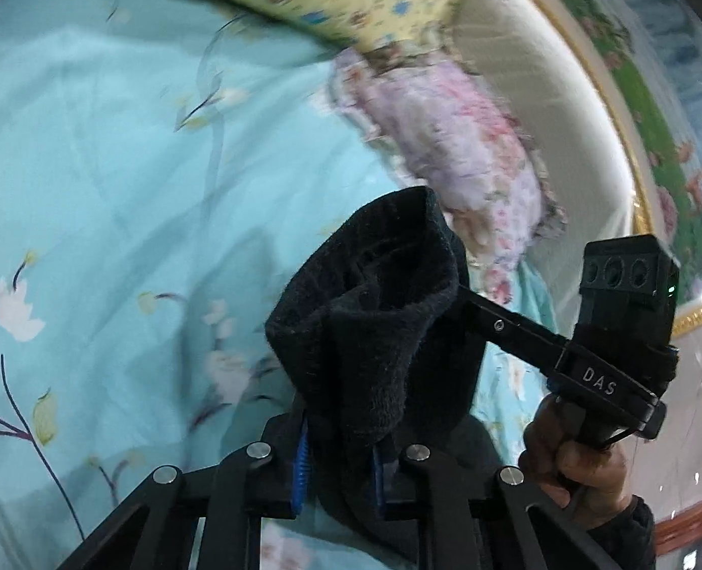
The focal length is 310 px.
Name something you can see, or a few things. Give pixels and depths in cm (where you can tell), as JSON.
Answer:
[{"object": "padded headboard", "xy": [562, 114], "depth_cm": 40.3}, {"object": "turquoise floral bedsheet", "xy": [93, 200], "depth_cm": 9.4}, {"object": "black knit pants", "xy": [375, 326]}]

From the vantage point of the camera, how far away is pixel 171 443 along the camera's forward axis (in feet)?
0.296

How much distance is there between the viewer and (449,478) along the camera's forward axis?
65mm

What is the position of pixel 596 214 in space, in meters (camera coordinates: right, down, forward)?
(0.496, -0.154, 0.472)

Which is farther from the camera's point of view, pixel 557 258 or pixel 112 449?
pixel 557 258

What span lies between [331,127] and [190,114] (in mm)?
160

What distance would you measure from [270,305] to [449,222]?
1.085 feet

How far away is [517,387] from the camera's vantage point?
50.3 centimetres

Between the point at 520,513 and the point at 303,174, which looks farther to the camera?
the point at 303,174

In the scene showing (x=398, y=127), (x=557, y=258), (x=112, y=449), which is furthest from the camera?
(x=557, y=258)

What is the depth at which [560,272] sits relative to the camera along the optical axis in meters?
0.572

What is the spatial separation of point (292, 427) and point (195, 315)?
6.7cm

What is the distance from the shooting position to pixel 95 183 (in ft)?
0.315

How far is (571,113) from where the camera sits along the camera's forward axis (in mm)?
395

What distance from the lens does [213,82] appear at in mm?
173

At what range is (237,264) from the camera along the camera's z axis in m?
0.151

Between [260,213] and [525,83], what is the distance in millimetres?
533

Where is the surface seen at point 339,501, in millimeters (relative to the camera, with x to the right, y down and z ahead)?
(-4, 104, 124)
